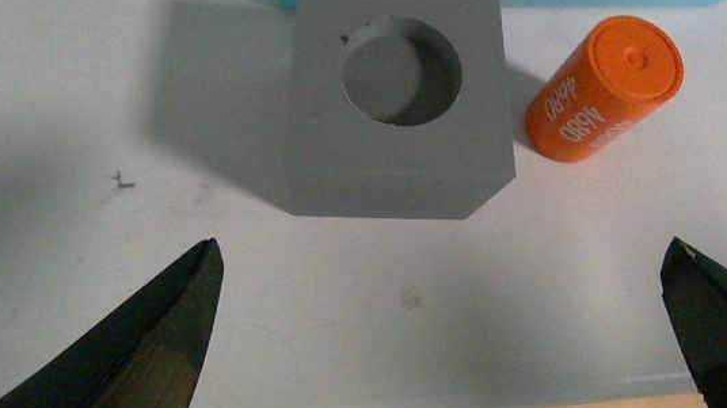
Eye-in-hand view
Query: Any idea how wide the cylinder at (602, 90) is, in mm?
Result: Best guess: 43 millimetres.
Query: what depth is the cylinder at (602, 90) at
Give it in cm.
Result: Looks like 23.2 centimetres.
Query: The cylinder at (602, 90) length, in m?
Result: 0.085 metres.
